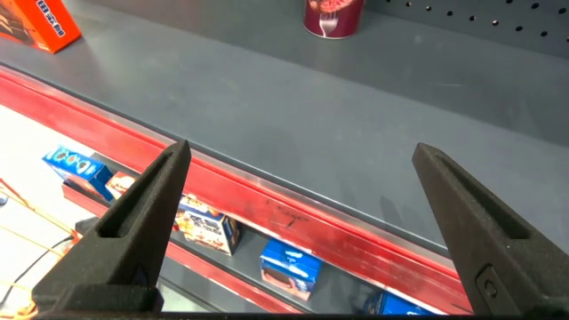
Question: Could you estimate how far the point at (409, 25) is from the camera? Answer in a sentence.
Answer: In this image, the depth of the point at (409, 25) is roughly 14.1 in.

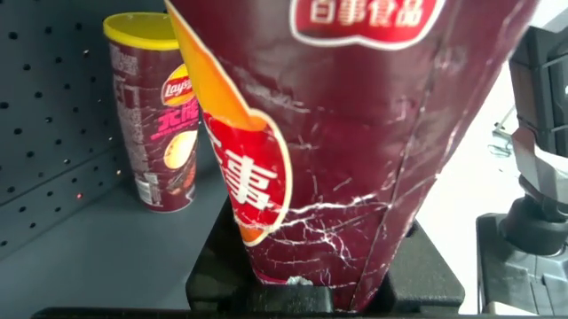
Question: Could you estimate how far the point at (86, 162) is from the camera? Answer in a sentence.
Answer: In this image, the depth of the point at (86, 162) is roughly 12.7 in.

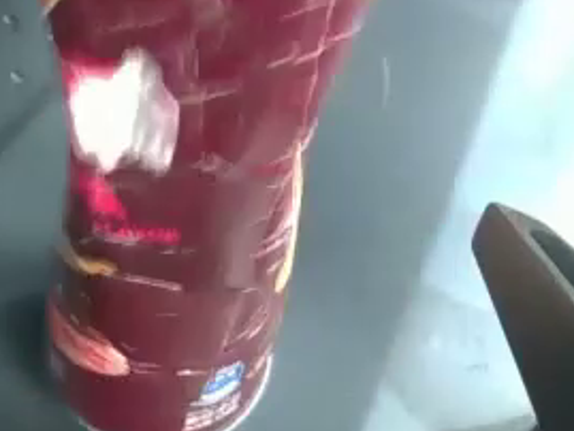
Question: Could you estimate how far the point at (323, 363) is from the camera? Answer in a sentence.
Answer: In this image, the depth of the point at (323, 363) is roughly 8.3 in.

